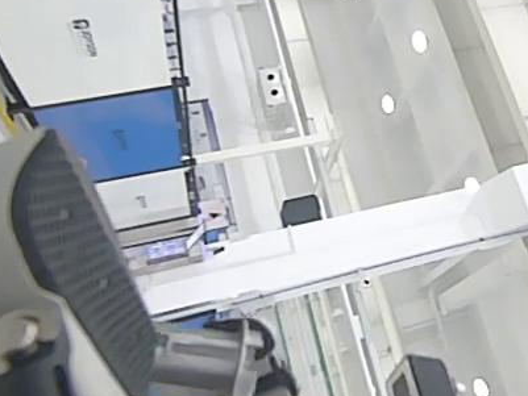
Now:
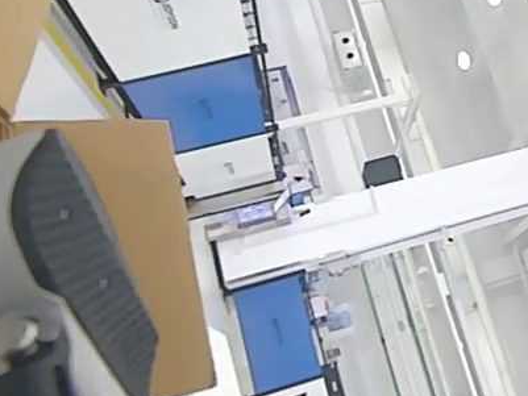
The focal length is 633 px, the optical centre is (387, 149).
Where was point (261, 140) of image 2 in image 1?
[177, 174]
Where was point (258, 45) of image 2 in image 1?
[180, 77]
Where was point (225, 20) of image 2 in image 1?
[147, 50]
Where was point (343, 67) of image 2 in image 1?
[266, 104]
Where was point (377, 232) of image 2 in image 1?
[293, 272]
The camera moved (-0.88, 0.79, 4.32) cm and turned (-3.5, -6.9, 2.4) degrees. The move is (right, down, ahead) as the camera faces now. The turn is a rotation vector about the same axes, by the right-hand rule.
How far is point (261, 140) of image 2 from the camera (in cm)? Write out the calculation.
In image 1: (177, 174)
Lens distortion: small
With the camera's turn undone = (177, 174) rotated by (3.5, 6.9, -2.4) degrees = (259, 142)
Parallax in x = 259 - 261 = -2 px, too small to triangulate
Depth by eye: about 551.0 cm
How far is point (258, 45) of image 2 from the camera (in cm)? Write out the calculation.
In image 1: (180, 77)
Lens distortion: small
With the camera's turn undone = (180, 77) rotated by (3.5, 6.9, -2.4) degrees = (257, 47)
Parallax in y = 47 - 45 = 2 px, too small to triangulate
Depth by eye: about 427.4 cm
